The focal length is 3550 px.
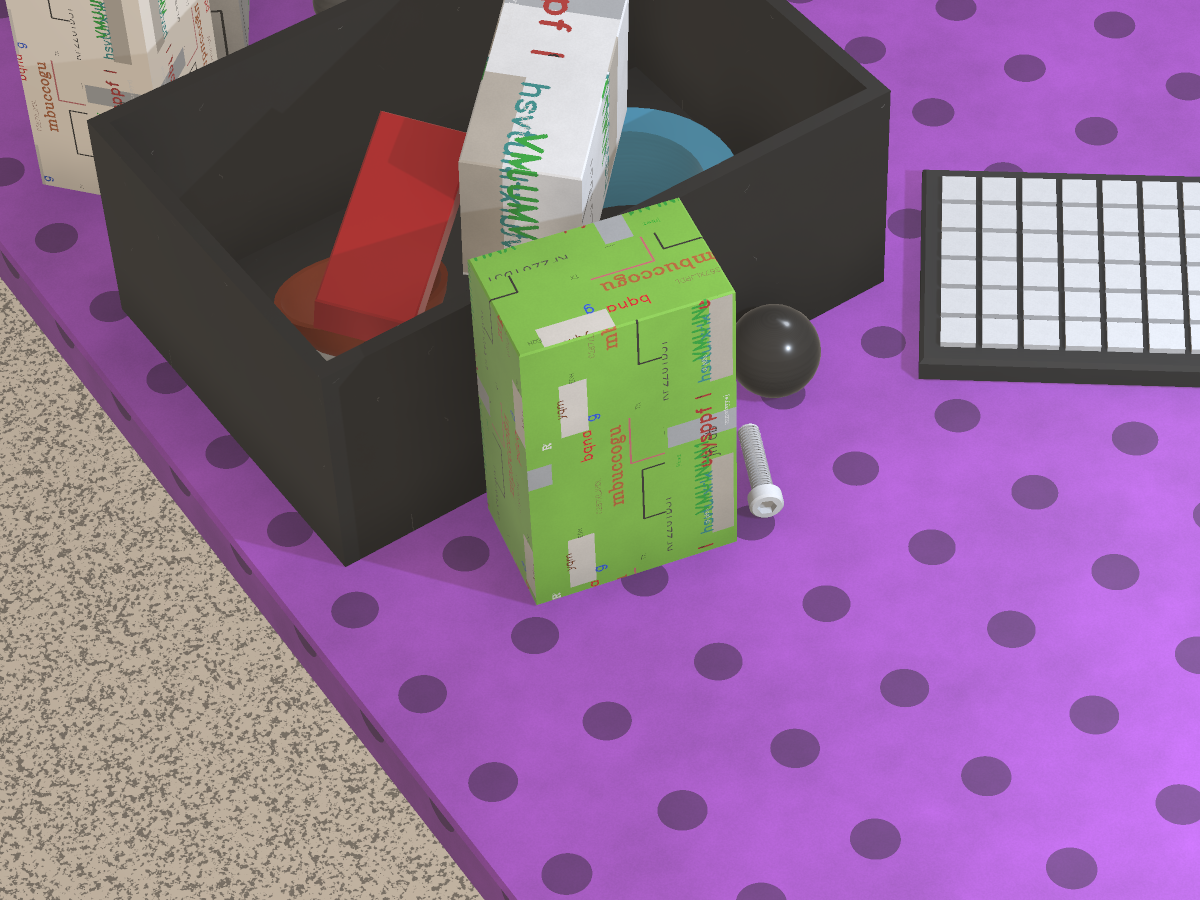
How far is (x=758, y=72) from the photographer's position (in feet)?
5.477

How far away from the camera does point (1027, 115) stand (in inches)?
68.87

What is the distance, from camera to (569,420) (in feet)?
4.818

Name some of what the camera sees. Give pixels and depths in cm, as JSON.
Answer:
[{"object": "ball", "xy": [776, 351], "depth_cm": 159.4}]

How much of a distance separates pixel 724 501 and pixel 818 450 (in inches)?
3.04

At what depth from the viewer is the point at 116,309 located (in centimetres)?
167.8

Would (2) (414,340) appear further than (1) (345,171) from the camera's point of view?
No

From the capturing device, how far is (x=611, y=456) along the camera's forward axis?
1494 millimetres

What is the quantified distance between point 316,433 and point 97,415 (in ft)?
3.664

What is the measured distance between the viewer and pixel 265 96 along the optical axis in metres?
1.637

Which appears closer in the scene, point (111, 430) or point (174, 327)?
point (174, 327)

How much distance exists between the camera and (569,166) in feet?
5.067

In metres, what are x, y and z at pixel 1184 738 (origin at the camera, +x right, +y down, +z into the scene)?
(0.245, 0.121, 1.485)

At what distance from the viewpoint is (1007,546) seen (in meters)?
1.560

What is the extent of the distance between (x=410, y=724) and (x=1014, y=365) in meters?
0.331

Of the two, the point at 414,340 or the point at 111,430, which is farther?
the point at 111,430

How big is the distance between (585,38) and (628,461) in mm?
209

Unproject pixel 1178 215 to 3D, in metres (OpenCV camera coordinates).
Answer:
(0.274, -0.111, 1.678)
